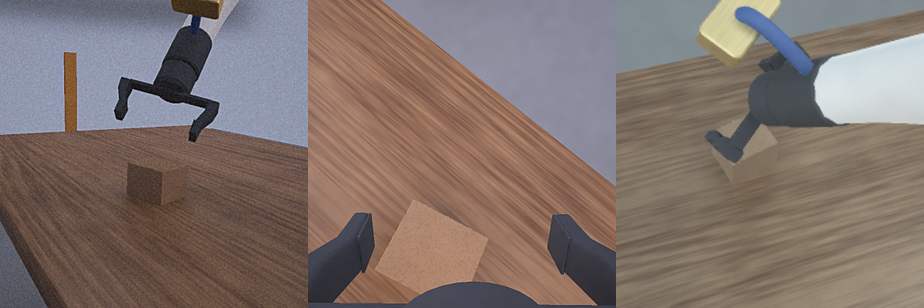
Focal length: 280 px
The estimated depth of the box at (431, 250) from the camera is 20.7 cm.
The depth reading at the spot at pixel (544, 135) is 34.3 cm.
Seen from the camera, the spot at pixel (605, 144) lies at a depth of 133.6 cm.
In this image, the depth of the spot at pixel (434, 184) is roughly 28.2 cm.
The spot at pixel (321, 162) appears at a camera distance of 26.2 cm.
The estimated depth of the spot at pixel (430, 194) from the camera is 27.7 cm.
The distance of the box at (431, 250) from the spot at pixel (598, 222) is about 20.2 cm.
